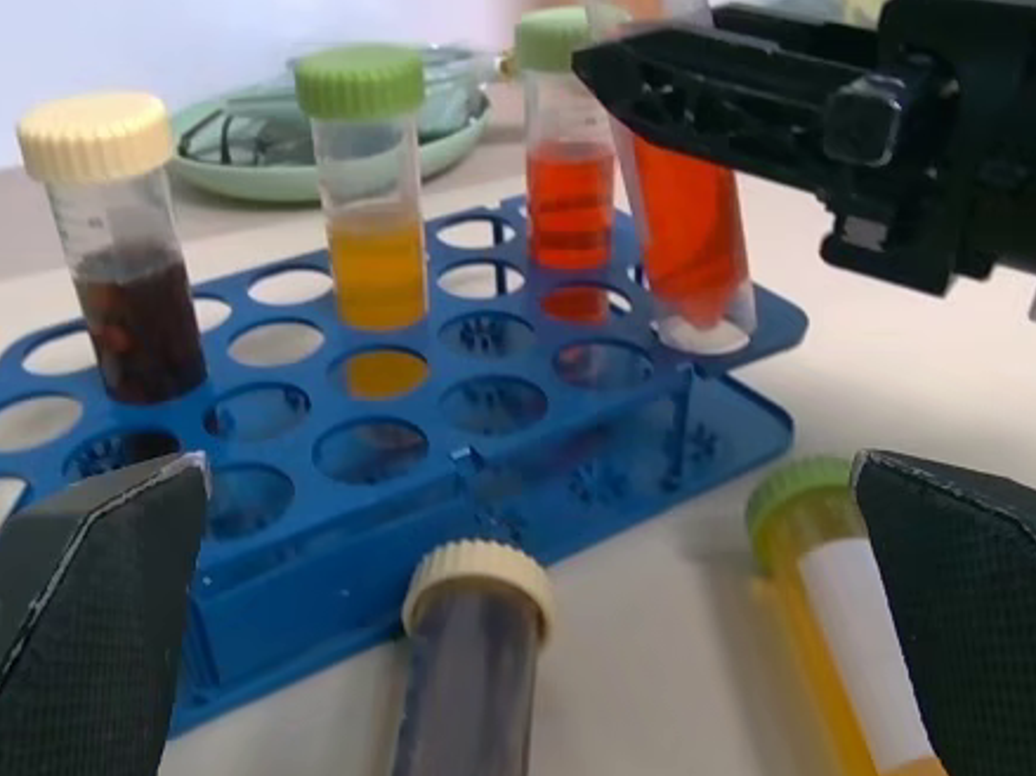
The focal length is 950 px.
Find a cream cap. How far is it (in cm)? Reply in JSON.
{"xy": [86, 140], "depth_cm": 21.1}
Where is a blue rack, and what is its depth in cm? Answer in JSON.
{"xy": [548, 435], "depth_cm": 23.6}
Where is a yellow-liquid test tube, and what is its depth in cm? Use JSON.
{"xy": [359, 93], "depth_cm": 23.9}
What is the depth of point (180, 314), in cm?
25.1
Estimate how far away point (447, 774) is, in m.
0.173
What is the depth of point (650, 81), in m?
0.214
